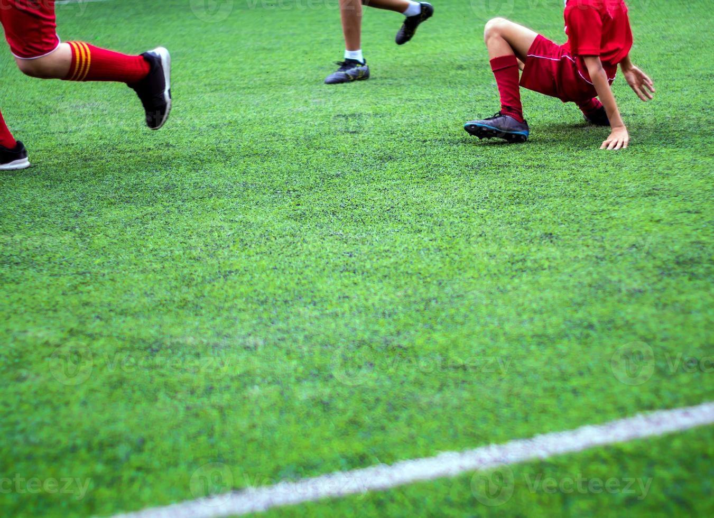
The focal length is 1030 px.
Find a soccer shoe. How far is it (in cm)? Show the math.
Location: (156, 87)
Edges: (154, 128), (158, 47)
Apparent size = sqrt((158 - 154)^2 + (128 - 47)^2) = 81 px
Actual size: about 25.8 cm
Depth = focal length * actual size / apparent size = 1030 * 25.8 / 81 = 328.1 cm
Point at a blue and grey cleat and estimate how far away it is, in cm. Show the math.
Location: (499, 128)
Edges: (463, 126), (530, 131)
Apparent size = sqrt((530 - 463)^2 + (131 - 126)^2) = 67 px
Actual size: about 20.9 cm
Depth = focal length * actual size / apparent size = 1030 * 20.9 / 67 = 321.3 cm
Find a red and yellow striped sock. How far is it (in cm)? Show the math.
Location: (104, 65)
Edges: (72, 60), (148, 71)
Apparent size = sqrt((148 - 72)^2 + (71 - 60)^2) = 77 px
Actual size: about 23.4 cm
Depth = focal length * actual size / apparent size = 1030 * 23.4 / 77 = 313.0 cm
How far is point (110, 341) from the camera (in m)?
2.314
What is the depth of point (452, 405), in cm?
210.3
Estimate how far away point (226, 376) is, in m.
2.202
